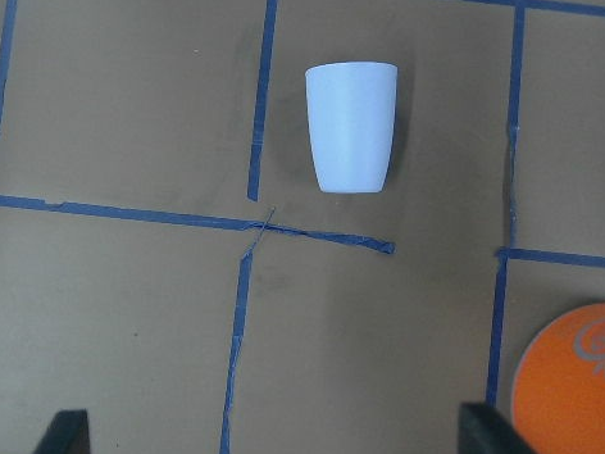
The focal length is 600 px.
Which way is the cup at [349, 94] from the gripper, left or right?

right

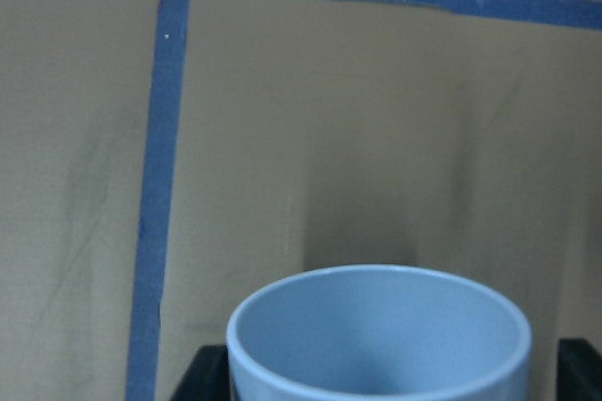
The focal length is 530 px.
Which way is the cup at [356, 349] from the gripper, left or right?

left

